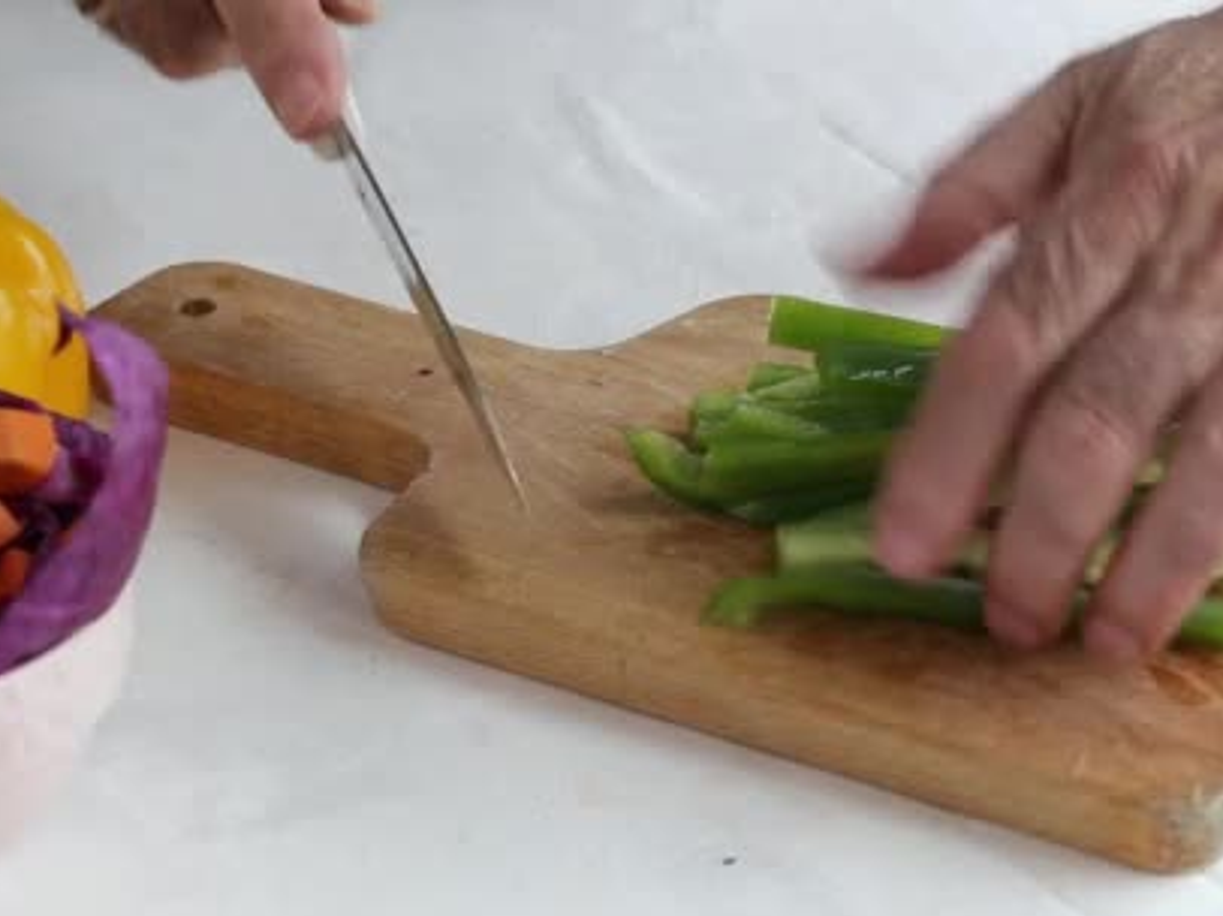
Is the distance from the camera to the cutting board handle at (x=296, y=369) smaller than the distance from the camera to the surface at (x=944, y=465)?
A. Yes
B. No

B

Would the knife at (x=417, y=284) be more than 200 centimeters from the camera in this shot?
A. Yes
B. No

B

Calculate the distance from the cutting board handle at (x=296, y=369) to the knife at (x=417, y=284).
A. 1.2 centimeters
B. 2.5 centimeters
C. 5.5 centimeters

C

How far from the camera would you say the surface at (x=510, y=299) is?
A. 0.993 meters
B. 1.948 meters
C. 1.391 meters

A

